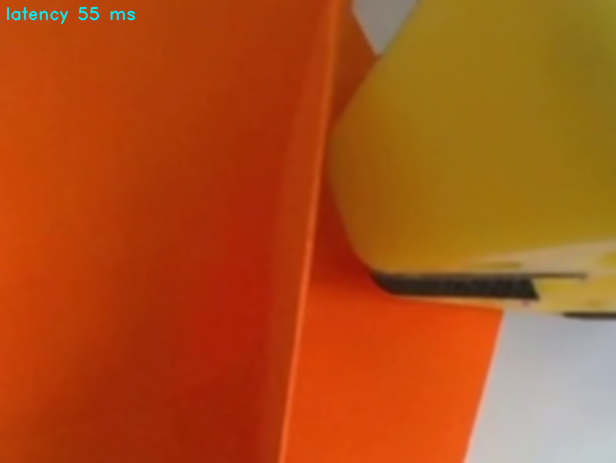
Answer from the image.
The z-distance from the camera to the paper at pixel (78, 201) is 4.7 inches.
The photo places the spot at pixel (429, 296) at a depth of 4.9 inches.
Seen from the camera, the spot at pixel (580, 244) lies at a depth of 2.8 inches.
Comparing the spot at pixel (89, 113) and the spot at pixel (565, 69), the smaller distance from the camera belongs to the spot at pixel (565, 69).
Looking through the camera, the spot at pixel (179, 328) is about 4.7 inches away.
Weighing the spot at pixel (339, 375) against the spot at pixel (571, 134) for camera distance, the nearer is the spot at pixel (571, 134).
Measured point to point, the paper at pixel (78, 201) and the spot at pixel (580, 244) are 2.9 inches apart.
